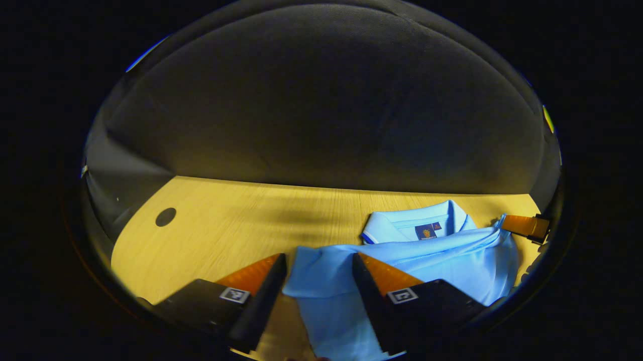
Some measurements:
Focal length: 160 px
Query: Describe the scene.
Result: A light-blue garment lies on a pale wooden table, with a dark panel standing behind it. Black and orange gripper fingers reach in from the bottom, and another orange tip is at the right, by the fabric. The view is a wide, rounded one with black around the edges.
Query: How big is the depth gap between the collar at <417, 222> and the point at <318, 285> (mm)?
Result: approx. 68 mm
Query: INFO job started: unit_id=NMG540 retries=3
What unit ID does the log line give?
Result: The unit ID is NMG540.
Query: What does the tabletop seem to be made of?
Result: It seems to be made of wood or a wood-look laminate.
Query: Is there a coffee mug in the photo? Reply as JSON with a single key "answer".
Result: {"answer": "no"}
